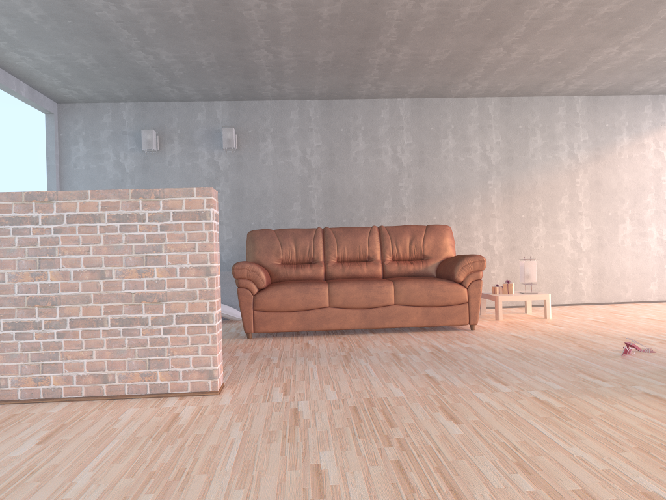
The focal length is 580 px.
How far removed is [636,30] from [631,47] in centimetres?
44

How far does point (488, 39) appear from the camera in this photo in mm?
4881

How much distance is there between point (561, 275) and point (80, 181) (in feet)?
18.5

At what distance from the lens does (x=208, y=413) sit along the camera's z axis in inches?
102

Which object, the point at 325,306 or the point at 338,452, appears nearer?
the point at 338,452

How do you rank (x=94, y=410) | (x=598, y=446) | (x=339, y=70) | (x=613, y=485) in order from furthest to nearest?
(x=339, y=70) → (x=94, y=410) → (x=598, y=446) → (x=613, y=485)

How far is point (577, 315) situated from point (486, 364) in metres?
2.78

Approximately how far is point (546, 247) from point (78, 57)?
17.4ft

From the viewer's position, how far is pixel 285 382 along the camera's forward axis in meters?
3.18

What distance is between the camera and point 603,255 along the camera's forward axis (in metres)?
6.82

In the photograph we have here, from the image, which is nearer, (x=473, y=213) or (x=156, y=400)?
(x=156, y=400)

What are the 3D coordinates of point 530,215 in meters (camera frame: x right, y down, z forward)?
(2.32, -0.41, 6.77)

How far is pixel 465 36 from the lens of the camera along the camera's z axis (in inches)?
189

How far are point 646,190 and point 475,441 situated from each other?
5895mm

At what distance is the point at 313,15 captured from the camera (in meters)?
4.28

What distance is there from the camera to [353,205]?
6656 mm

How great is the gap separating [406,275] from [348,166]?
173 cm

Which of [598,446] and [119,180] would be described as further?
[119,180]

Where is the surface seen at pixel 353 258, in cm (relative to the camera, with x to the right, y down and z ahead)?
(20, 9, 561)

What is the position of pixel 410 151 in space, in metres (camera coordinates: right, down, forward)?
(0.89, -1.14, 6.70)

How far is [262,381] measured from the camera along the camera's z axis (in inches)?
126

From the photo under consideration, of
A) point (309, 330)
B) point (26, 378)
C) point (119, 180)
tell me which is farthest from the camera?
point (119, 180)

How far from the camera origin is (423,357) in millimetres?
3807
